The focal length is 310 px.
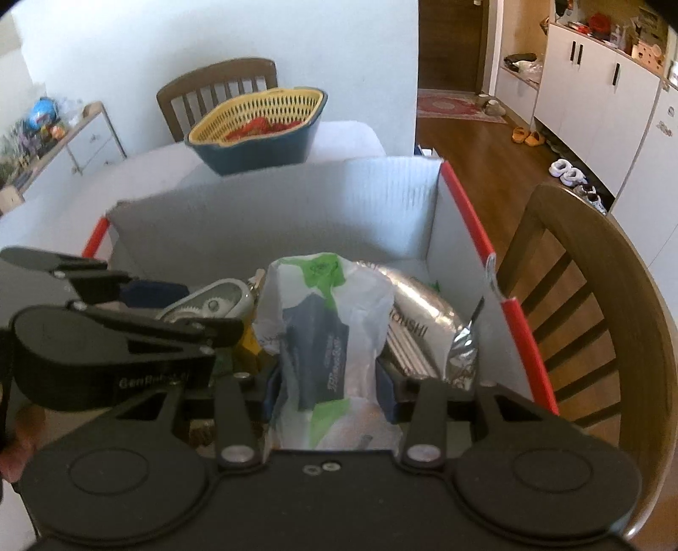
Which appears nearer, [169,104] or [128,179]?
[128,179]

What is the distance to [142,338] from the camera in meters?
0.109

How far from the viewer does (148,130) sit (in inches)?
42.08

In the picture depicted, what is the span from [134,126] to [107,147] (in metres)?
0.149

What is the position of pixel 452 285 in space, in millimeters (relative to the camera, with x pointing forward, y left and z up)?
(222, -89, 3)

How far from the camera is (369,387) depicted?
11.2cm

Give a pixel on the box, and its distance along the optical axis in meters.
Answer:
(271, 221), 0.246 meters

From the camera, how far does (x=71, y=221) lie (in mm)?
421

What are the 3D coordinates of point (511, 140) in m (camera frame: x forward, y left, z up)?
(1.879, -1.333, 1.108)

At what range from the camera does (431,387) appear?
8.8 cm

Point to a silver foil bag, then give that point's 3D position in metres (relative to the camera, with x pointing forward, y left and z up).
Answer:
(419,321), at (0.166, -0.047, -0.017)

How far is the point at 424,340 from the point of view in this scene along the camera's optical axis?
0.528ft

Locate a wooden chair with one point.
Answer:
(629,304)

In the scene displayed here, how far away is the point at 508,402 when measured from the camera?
0.245 feet

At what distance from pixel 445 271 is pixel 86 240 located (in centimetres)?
49.4

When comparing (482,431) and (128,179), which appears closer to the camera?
(482,431)

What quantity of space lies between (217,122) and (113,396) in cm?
43.9

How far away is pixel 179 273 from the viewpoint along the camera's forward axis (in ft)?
0.917

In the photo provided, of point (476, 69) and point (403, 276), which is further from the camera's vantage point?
point (476, 69)

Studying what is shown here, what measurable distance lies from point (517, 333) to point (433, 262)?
0.140 meters

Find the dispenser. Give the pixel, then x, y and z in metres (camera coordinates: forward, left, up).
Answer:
(208, 303), at (0.202, 0.084, -0.009)
